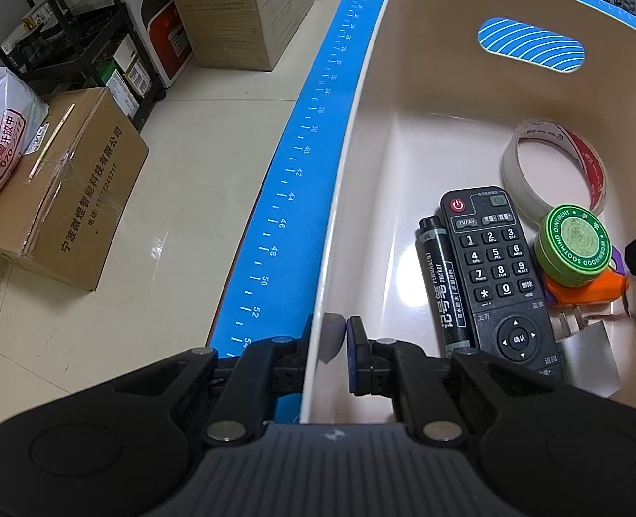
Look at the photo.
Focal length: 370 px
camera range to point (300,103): 260 millimetres.
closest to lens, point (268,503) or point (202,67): Point (268,503).
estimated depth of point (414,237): 225 millimetres.
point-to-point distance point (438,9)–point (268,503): 248 millimetres.
